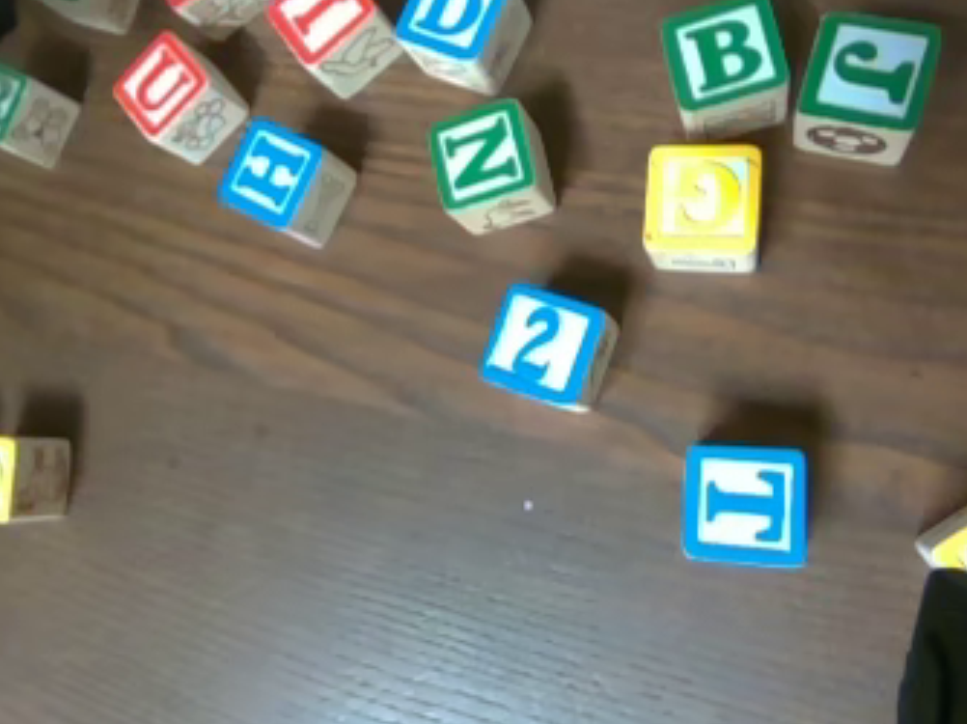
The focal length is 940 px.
Which direction, right or left, would a robot push the blue-edged cube near (745, 482) to get it to the blue-faced cube near (551, 331)?
left

Against the yellow cube near (699, 178), is the blue-faced cube near (551, 331) down or up in the picture?
down

Which direction, right or left, would a robot push the blue-faced cube near (551, 331) to get it to the yellow cube near (699, 178)?
right

in the photo, does the blue-faced cube near (551, 331) have to go down or up to get to the blue-edged cube near (745, 482)?
down

